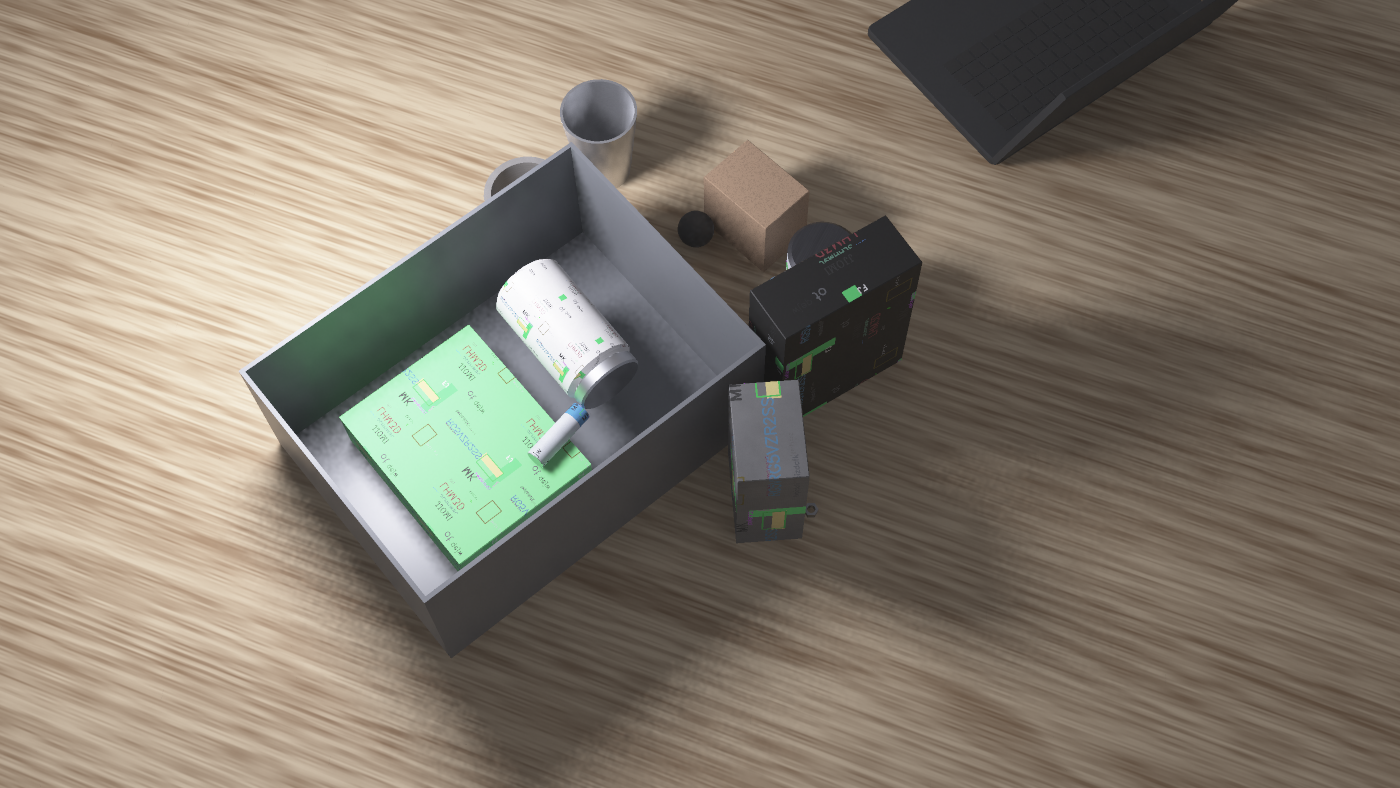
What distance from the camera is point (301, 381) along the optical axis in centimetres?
171.0

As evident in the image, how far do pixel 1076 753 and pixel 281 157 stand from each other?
106.9 cm

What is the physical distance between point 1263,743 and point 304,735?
3.004 feet

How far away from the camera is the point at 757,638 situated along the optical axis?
1.686 m

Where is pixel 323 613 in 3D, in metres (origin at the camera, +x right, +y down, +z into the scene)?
(-0.372, 0.217, 1.702)

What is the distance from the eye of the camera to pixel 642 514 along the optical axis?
68.63 inches

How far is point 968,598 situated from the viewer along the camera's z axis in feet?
5.583

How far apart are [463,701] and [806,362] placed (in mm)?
466

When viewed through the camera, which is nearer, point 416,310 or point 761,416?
point 761,416

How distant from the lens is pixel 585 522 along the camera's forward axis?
5.433 feet

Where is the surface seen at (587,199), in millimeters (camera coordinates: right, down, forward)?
(-117, -203, 1794)

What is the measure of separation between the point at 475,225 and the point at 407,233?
0.642 feet

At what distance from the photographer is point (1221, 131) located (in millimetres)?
1934

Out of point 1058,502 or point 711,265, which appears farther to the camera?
point 711,265

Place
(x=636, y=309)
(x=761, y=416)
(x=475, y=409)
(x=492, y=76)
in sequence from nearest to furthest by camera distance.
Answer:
(x=761, y=416) → (x=475, y=409) → (x=636, y=309) → (x=492, y=76)

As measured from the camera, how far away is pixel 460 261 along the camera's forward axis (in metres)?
1.749

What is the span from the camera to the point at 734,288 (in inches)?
72.98
